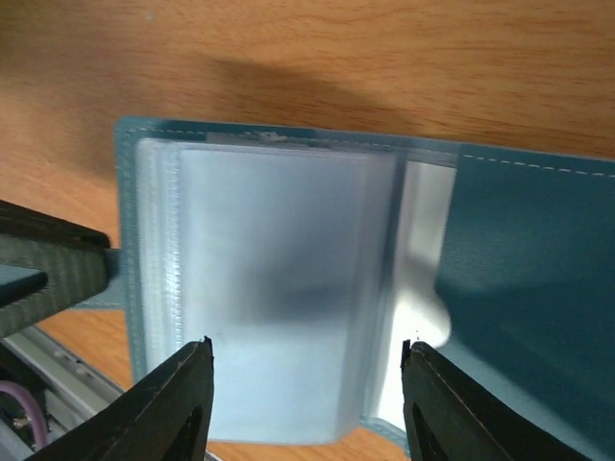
Along the optical axis, the surface at (196, 106) is offset behind the surface at (273, 178) by 51 mm.
Of the pair the surface at (67, 266) and the surface at (59, 208), the one farther out is the surface at (59, 208).
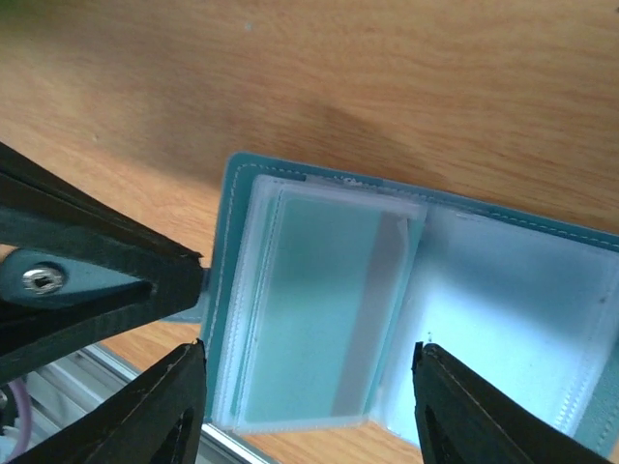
Along the optical axis, the surface at (415, 33) is offset behind the surface at (146, 390) by 73 mm.
